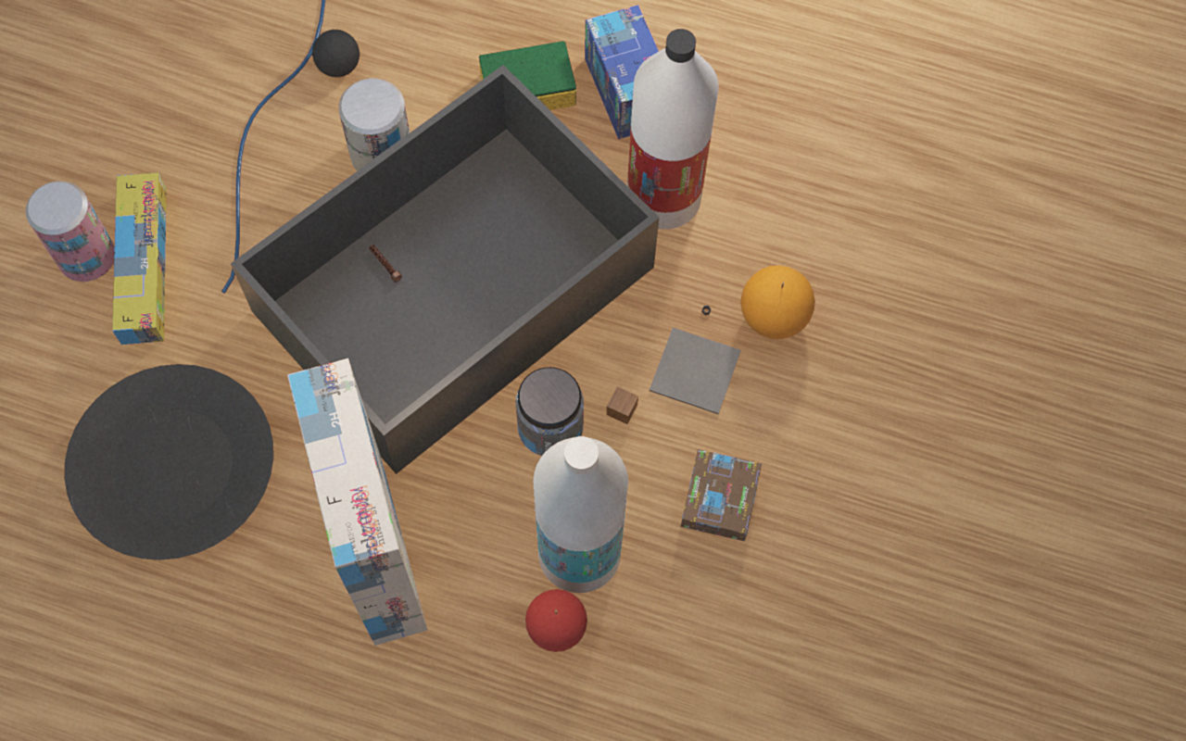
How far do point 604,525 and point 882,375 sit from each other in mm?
455

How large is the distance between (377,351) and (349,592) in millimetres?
393

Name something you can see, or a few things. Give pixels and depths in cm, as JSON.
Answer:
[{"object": "block", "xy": [622, 405], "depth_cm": 169.7}, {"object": "box", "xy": [139, 259], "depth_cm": 174.5}]

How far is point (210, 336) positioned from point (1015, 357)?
2.970ft

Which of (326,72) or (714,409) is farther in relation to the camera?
(326,72)

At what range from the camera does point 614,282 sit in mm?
1733

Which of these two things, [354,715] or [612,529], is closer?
[612,529]

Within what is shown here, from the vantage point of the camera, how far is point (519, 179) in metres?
1.833

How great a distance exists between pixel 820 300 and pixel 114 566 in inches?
32.60

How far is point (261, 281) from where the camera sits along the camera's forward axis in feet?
5.615

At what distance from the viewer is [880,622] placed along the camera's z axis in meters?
1.633

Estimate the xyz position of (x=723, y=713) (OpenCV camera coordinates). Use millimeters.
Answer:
(133, 351, 1594)

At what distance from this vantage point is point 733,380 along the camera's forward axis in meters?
1.739

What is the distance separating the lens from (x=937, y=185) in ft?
6.037

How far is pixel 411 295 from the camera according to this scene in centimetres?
177.2

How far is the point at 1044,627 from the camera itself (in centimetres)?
163.3

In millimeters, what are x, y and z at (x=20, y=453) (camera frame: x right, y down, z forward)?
(-622, 90, 1694)

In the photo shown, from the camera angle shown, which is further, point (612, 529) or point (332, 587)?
point (332, 587)
